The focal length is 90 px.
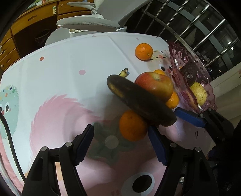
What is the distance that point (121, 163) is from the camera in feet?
0.401

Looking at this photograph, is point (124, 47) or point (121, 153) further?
point (124, 47)

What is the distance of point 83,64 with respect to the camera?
0.161 metres

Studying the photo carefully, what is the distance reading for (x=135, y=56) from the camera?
0.710 ft

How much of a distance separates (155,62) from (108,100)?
18.4 centimetres

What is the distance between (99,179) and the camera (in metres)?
0.102

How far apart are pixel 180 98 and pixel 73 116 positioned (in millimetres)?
261

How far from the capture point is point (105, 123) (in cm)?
13.8

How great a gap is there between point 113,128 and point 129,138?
0.035 m

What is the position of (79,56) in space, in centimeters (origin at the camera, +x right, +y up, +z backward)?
(-8.5, 9.7, -16.5)

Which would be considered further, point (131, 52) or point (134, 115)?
point (131, 52)

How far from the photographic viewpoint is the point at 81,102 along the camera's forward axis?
13.6cm

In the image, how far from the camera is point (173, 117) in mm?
106

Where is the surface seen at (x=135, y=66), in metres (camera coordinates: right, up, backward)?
(0.036, 0.082, -0.201)

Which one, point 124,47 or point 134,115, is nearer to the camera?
point 134,115

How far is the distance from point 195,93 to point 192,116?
133 millimetres

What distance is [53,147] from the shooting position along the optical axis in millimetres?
98

